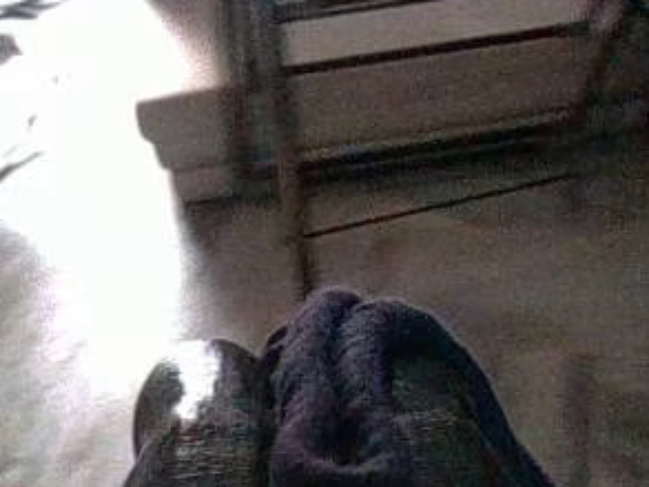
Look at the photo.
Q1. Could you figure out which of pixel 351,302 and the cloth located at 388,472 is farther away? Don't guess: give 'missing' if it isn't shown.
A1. pixel 351,302

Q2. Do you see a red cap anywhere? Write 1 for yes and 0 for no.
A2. 0

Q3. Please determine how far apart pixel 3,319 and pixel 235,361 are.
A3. 1201 millimeters

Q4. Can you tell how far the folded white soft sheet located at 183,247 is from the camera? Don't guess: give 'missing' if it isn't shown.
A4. missing

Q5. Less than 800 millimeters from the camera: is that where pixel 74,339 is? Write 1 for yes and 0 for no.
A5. 0

